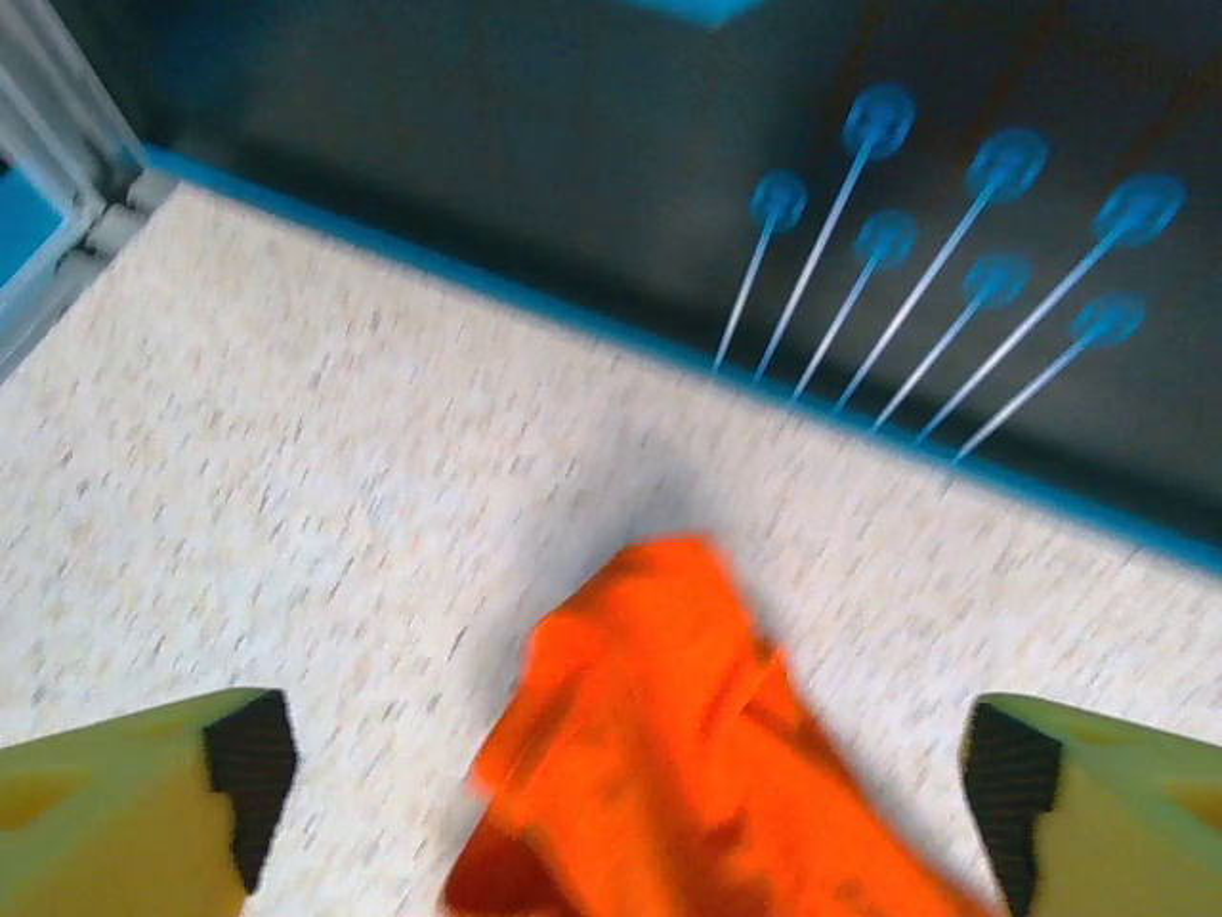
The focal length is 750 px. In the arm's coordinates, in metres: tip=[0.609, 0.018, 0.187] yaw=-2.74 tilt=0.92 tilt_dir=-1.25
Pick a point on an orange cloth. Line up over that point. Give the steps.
Orange cloth: pixel (659, 774)
Spot straight below the gripper: (574, 776)
Error right in the image ~ 0.027 m
Error up in the image ~ 0.002 m
Image right, in the arm's axes = (cos(yaw), sin(yaw)) = (cos(-2.74), sin(-2.74)) = (-0.920, -0.391)
Image up, in the arm's axes = (-sin(yaw), cos(yaw)) = (0.391, -0.920)
Move = error right * image right + error up * image up = 0.027 * (-0.920, -0.391) + 0.002 * (0.391, -0.920) = (-0.024, -0.012) m
Goal = tip + move = (0.609, 0.018) + (-0.024, -0.012) = (0.585, 0.006) m
Distance to move = sqrt((-0.024)**2 + (-0.012)**2) = 0.027 m
Lined up to begin with (within 0.02 m)? 0.027 >= 0.02, so no
